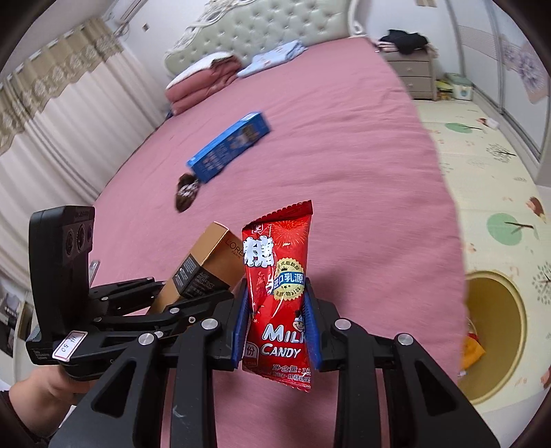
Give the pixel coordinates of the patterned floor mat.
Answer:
[482,145]

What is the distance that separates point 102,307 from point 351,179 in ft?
0.932

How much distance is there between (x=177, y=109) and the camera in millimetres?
1530

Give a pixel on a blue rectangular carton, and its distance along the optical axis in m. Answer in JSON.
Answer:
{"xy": [229, 152], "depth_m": 0.371}

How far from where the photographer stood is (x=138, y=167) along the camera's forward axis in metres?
0.874

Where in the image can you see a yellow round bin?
[496,338]

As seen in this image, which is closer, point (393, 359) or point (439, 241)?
point (393, 359)

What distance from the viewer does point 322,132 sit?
0.320 meters

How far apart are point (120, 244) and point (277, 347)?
1.708 feet

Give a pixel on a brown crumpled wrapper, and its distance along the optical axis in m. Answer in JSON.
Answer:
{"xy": [186, 196], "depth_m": 0.342}

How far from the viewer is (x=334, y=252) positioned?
187 mm

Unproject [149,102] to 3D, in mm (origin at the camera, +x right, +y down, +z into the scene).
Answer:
(-1466, -1522, 1822)

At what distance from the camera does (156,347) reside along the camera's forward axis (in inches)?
2.40

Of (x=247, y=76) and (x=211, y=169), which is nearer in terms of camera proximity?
(x=211, y=169)

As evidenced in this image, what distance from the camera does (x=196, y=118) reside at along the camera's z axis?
2.992 feet

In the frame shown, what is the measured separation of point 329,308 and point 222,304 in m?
0.051

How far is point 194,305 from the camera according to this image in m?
0.134

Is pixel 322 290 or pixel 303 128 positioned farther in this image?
pixel 303 128

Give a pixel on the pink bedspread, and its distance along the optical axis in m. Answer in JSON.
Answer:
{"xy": [344, 145], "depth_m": 0.278}

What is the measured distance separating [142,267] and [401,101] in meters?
0.590

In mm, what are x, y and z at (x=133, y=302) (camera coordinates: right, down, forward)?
(-123, 62, 147)

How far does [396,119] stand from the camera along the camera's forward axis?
27.5cm

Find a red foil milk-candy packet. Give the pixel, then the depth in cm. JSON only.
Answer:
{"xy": [279, 293], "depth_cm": 10.4}
